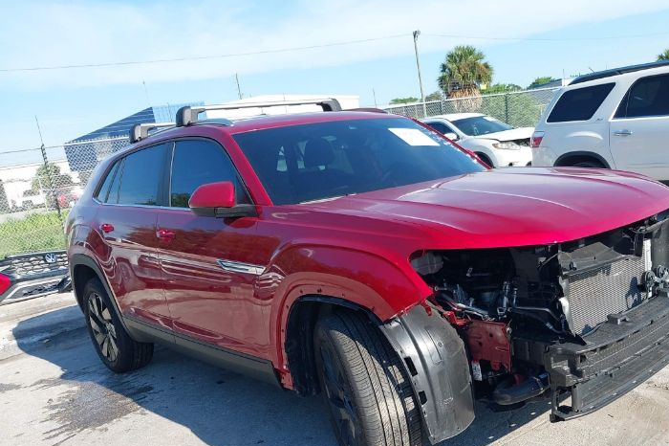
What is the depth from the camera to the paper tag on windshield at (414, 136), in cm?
472.7
